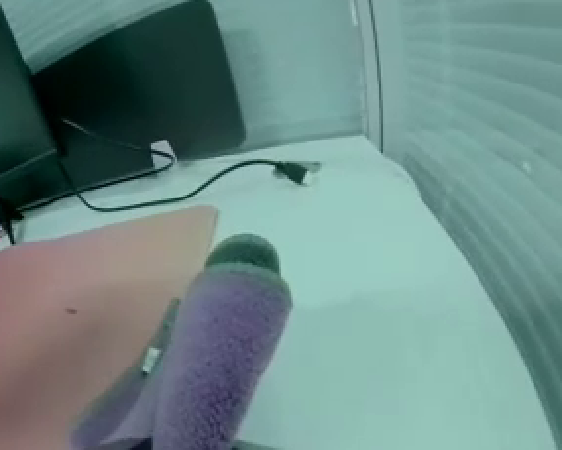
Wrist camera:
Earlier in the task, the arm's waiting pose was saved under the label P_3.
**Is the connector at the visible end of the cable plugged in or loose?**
Loose, not plugged in

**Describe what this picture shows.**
A fuzzy purple object with a green end is seen over a pale desk with a pinkish-orange flat sheet, a black cable and dark panels near the back.

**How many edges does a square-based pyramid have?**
A square-based pyramid has eight edges.

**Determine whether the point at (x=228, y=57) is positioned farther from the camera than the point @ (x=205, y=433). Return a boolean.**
True

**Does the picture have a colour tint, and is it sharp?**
It has a greenish-teal tint and looks rather soft.

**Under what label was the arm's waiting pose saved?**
The waiting pose was saved under the label P_3.

